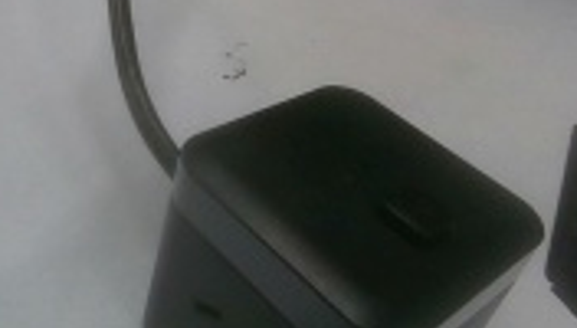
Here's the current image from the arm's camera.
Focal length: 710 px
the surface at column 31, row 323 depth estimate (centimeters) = 16.8
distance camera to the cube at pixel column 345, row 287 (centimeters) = 12.7
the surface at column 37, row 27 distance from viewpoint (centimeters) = 26.3
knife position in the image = knife not found
